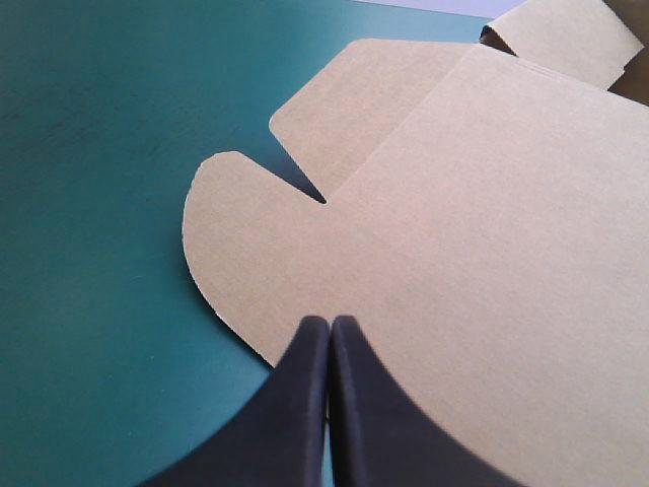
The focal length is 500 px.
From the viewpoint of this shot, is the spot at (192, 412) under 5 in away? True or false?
false
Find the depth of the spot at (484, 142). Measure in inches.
13.7 in
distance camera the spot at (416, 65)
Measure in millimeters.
400 mm
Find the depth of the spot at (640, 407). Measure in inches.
9.9 in
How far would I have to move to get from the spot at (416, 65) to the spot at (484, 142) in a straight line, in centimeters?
9.5 cm
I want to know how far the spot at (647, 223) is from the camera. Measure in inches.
11.7 in
